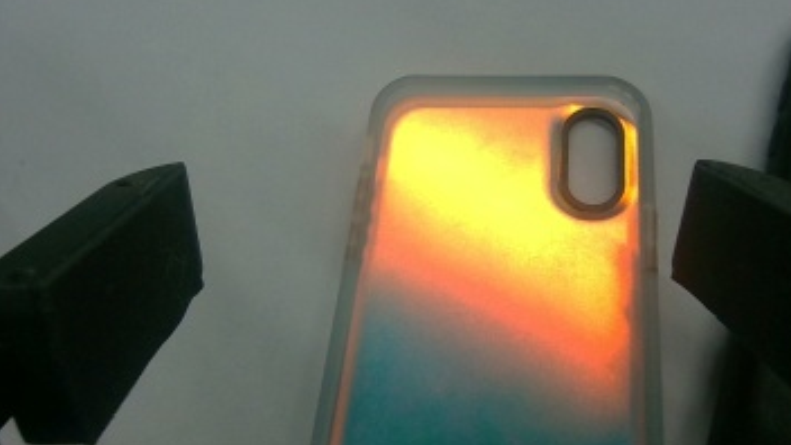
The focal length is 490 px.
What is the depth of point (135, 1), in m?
0.19
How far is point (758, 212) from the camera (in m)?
0.07
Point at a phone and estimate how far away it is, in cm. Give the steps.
Location: (493, 358)
Endpoints: (347, 267), (655, 267)
Apparent size = 655 − 347 = 308 px
Real size ≈ 7.7 cm
Depth = focal length × real size ÷ apparent size = 490 × 7.7 ÷ 308 = 12.2 cm
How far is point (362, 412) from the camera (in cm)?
11.7
